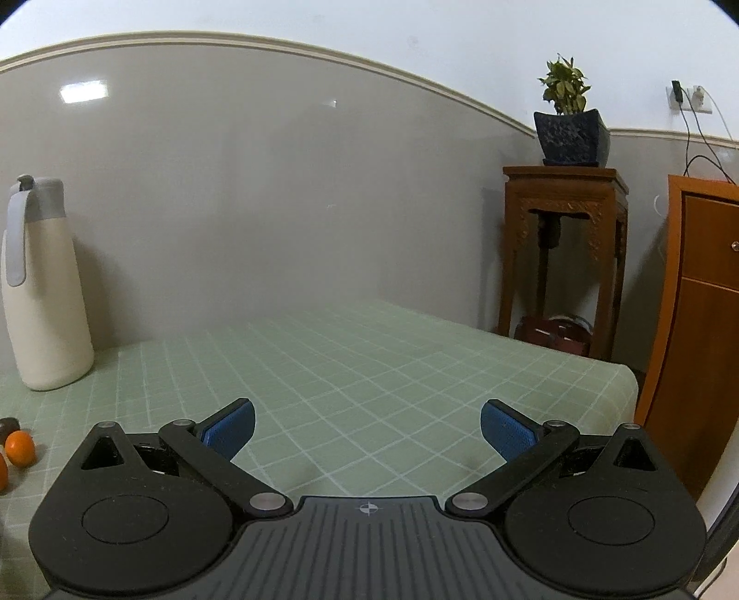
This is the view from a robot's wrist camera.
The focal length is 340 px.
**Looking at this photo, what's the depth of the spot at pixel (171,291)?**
About 20 in from the camera.

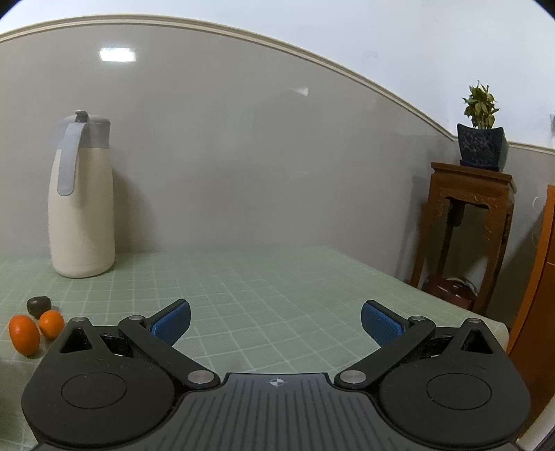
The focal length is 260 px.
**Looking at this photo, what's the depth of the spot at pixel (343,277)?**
About 20 in from the camera.

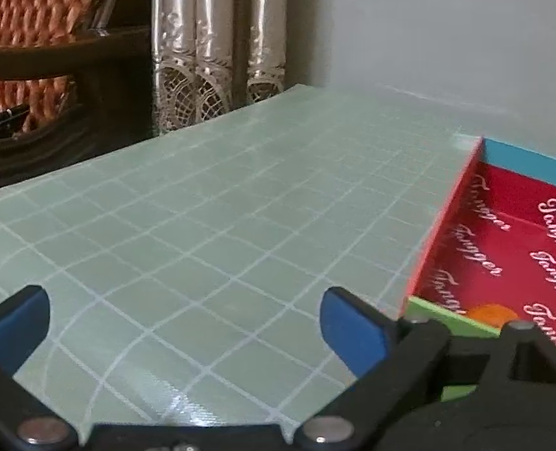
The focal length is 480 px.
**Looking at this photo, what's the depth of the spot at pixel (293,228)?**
About 13 in from the camera.

